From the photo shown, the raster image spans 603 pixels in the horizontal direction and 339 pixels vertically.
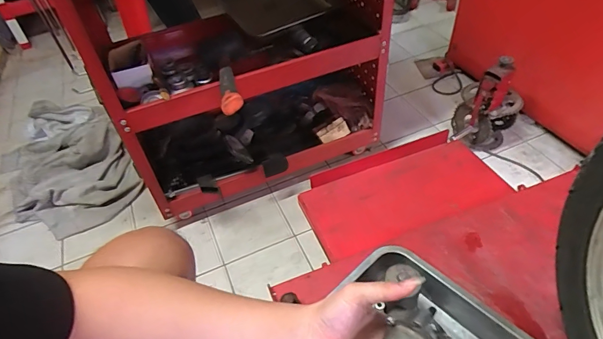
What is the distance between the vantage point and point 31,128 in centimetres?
136.8

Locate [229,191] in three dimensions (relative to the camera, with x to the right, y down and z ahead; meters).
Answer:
(-0.201, 0.063, 1.099)

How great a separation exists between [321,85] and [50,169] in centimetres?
88.7

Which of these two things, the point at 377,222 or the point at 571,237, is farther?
the point at 377,222

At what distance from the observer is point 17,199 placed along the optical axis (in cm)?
118.2

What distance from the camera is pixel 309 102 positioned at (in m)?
1.220

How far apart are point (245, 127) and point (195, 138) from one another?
0.591 feet

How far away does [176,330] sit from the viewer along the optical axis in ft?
1.171

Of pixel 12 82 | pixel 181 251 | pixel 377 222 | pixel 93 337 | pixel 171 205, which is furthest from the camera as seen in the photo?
pixel 12 82

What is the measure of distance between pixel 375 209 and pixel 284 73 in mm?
406

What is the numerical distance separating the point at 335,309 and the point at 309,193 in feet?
1.192

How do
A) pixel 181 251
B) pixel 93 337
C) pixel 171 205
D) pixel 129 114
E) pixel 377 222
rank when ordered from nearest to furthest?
pixel 93 337 < pixel 181 251 < pixel 377 222 < pixel 129 114 < pixel 171 205

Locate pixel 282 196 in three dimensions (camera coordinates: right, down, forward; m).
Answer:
(-0.055, 0.080, 1.173)

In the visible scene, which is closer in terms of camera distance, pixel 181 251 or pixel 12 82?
pixel 181 251

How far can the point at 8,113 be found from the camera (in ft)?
4.720

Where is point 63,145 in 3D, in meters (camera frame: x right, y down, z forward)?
(-0.773, -0.077, 1.267)

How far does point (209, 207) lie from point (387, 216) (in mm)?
600

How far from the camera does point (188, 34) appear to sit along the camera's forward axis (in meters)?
1.088

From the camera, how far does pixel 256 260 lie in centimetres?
101.2

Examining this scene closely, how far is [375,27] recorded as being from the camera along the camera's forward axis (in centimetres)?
96.3

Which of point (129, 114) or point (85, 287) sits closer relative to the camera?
point (85, 287)

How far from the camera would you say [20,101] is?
1.477m

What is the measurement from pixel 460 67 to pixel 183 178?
1.143 metres
